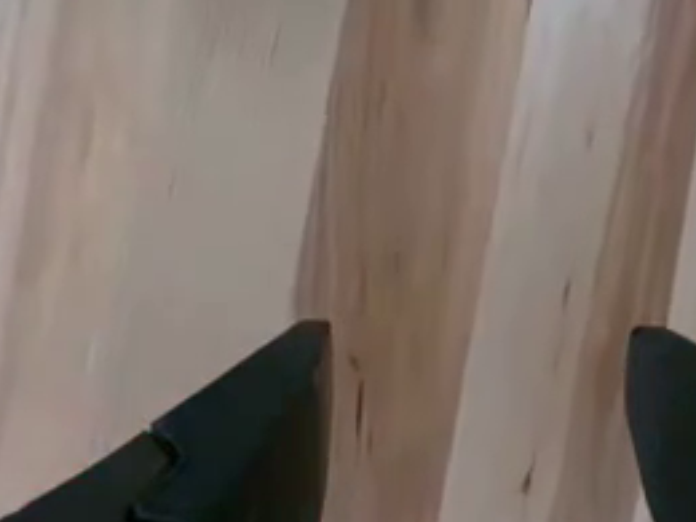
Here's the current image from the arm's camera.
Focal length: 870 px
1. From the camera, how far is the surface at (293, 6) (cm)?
21 centimeters
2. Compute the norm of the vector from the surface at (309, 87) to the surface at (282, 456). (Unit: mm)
142 millimeters
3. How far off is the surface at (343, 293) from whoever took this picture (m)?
0.21 meters
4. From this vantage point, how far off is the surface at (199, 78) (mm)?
213 millimeters
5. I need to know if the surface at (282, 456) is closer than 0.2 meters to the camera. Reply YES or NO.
YES
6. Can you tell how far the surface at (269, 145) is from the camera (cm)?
21 centimeters
